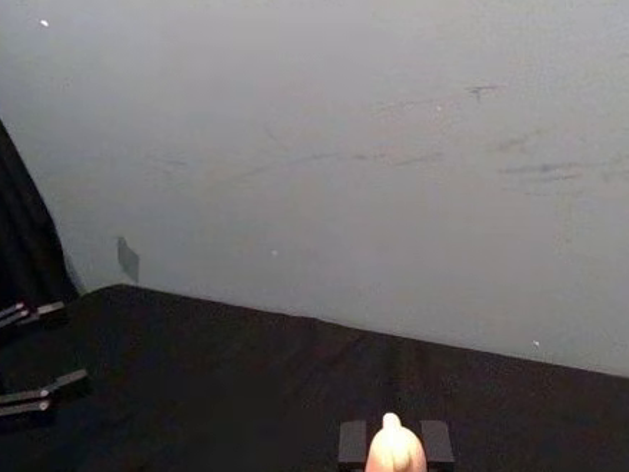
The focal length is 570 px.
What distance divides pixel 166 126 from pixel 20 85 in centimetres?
32.5

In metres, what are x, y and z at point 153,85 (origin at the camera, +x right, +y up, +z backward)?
(-0.172, 0.162, -0.633)

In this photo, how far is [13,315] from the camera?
0.426 meters

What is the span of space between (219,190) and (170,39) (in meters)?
0.160

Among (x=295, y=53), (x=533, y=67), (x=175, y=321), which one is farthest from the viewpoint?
(x=175, y=321)

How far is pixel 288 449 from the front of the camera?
42.3 centimetres

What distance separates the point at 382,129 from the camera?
17.94 inches

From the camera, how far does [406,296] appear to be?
1.690ft

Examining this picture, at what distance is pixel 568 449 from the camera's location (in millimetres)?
342

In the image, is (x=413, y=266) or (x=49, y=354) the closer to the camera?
(x=413, y=266)

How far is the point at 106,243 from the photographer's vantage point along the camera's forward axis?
88.2 centimetres

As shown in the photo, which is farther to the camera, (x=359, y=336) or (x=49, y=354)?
(x=49, y=354)

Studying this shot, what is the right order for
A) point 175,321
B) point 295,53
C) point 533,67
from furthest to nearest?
point 175,321 > point 295,53 > point 533,67

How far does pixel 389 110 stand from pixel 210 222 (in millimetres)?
303

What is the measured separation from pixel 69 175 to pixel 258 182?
0.409 metres

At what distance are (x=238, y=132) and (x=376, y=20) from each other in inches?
8.10

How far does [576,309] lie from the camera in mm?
403

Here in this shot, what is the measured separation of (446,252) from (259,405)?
20.8cm

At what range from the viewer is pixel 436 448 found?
14.4cm

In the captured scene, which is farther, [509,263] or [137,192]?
[137,192]

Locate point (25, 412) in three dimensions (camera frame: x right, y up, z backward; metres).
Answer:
(-0.178, -0.109, -0.358)

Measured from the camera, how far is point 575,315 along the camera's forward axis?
406 millimetres

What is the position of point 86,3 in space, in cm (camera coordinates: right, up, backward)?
(-24.7, 25.4, -64.9)
